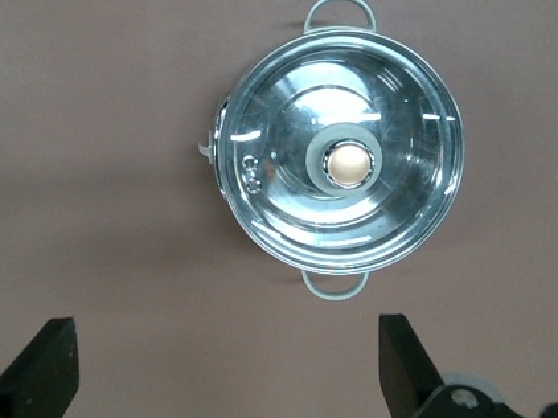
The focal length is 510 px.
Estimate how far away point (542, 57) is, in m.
0.619
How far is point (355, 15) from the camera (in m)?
0.615
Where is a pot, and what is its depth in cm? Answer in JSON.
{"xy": [337, 160], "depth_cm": 45.3}
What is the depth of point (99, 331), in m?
0.658
